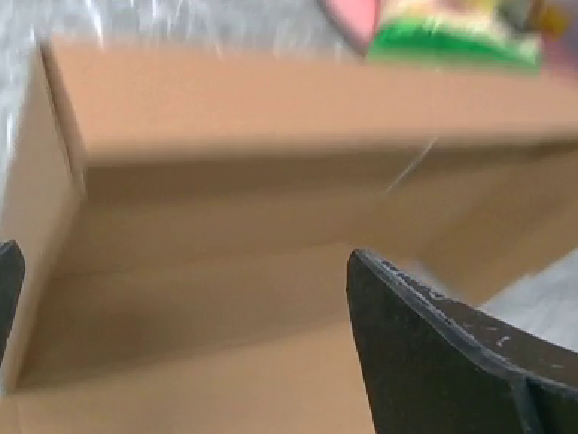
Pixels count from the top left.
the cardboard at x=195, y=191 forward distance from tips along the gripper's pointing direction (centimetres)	11.7
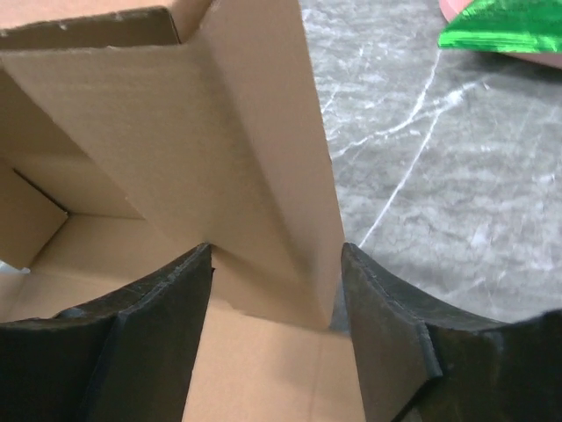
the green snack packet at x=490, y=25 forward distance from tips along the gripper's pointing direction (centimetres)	20.7
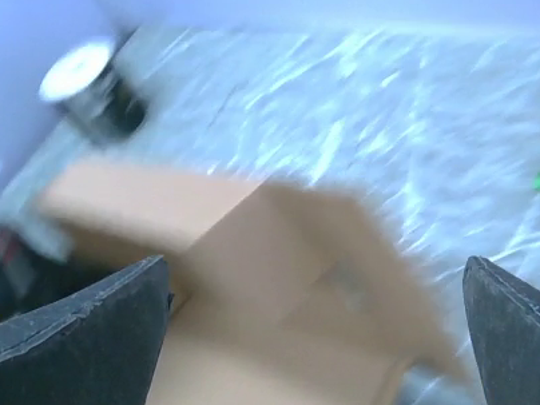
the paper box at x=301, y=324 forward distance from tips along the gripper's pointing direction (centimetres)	10.9
